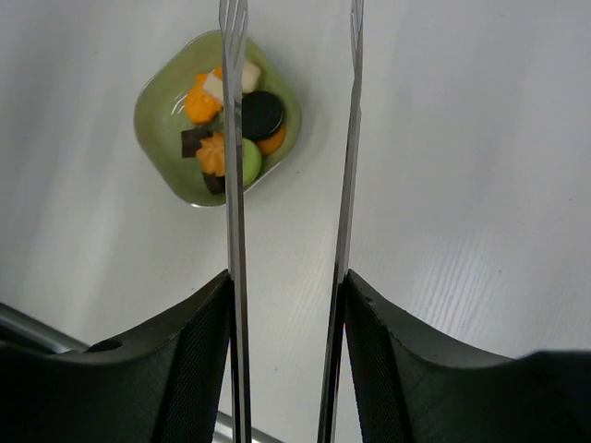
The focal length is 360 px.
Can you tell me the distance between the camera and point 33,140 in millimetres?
400

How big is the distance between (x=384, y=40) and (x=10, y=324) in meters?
0.495

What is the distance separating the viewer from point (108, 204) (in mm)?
383

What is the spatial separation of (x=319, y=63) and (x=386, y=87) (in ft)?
0.224

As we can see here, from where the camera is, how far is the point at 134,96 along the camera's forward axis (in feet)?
1.243

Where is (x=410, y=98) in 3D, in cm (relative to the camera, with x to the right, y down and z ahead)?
(10.5, -11.5, 32.9)

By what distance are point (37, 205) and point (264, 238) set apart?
0.868 ft

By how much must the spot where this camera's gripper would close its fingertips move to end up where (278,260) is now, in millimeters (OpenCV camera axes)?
(-13, 15, 201)

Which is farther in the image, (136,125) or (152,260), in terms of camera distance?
(152,260)

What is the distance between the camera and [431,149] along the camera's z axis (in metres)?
0.325

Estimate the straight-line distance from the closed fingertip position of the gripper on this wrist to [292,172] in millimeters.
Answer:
211

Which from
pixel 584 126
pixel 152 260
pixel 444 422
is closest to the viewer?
pixel 444 422

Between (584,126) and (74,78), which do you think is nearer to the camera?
(584,126)

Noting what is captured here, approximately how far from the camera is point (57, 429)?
4.2 cm

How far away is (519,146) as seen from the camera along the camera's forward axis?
0.312m

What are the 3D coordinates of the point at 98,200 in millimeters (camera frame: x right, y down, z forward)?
(-212, -26, 386)

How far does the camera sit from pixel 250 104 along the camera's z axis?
33.5 cm

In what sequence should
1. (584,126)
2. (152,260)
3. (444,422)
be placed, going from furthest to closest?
(152,260) → (584,126) → (444,422)

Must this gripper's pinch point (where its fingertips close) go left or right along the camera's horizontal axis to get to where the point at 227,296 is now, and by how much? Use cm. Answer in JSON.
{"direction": "left", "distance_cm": 2.0}

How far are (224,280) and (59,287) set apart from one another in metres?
0.356

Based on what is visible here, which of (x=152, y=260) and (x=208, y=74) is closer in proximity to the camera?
(x=208, y=74)

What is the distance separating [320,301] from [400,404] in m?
0.277

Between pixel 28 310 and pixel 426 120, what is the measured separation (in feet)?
1.527

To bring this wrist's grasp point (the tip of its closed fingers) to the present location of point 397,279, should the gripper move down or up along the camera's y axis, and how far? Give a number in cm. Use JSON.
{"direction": "down", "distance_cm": 3.0}

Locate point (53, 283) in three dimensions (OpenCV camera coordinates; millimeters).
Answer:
(-267, 65, 395)

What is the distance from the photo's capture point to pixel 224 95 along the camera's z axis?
34.1 cm

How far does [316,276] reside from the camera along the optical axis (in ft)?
1.126
